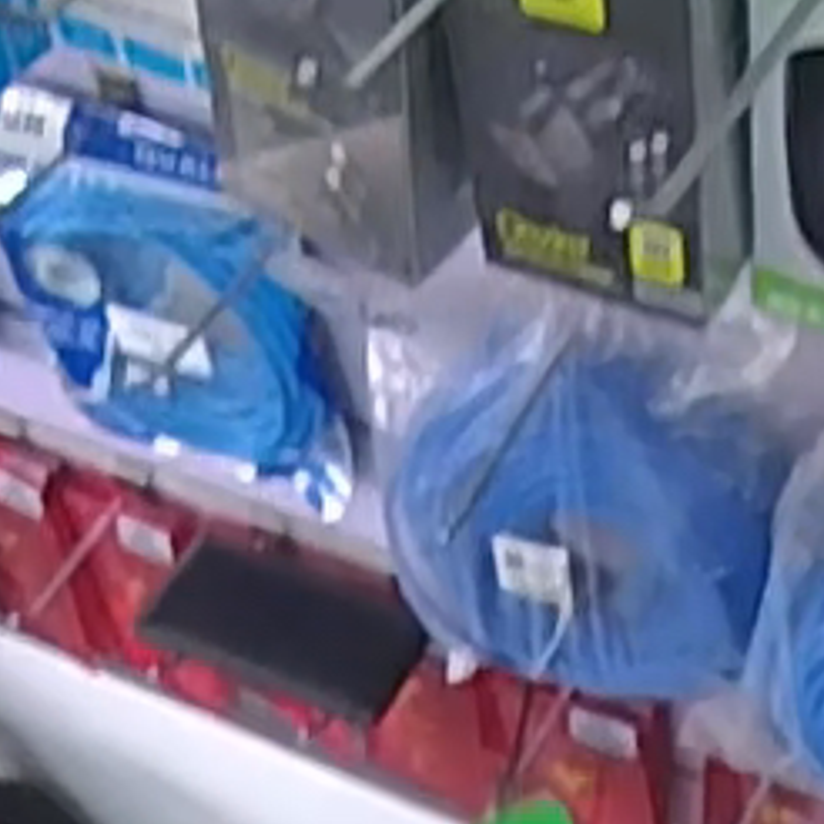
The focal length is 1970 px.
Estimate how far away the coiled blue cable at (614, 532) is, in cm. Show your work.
Edge pixels: (383, 491), (782, 491)
Physical size ≈ 15.7 cm
Size in the image = 782 - 383 = 399 px
Depth = focal length * physical size / size in the image = 1970 * 15.7 / 399 = 77.5 cm
